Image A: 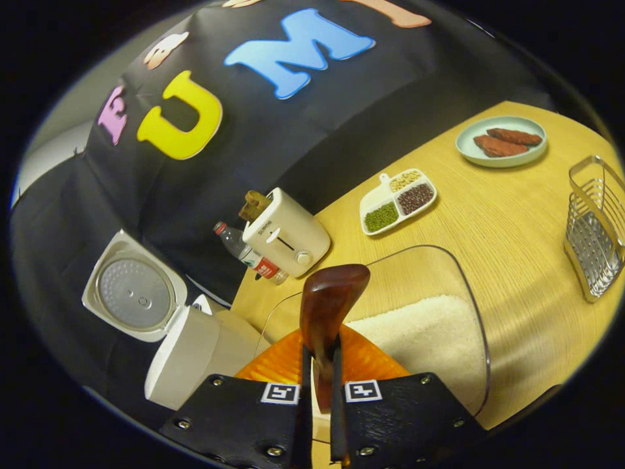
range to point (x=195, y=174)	23.3 inches
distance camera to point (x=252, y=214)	17.5 inches
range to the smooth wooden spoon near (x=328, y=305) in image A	3.4 inches
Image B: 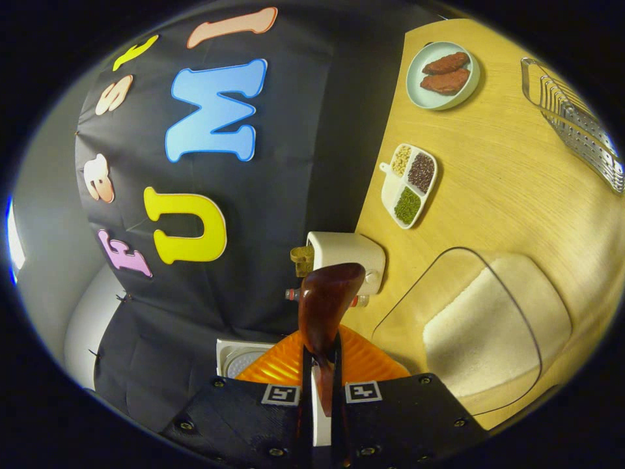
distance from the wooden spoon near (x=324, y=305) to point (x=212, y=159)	23.1 inches
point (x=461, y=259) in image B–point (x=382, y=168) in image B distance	13.0 inches
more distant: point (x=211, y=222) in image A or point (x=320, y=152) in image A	point (x=211, y=222) in image A
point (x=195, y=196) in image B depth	22.7 inches
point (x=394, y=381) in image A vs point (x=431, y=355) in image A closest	point (x=394, y=381) in image A
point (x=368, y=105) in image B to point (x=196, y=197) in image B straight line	22.7 inches
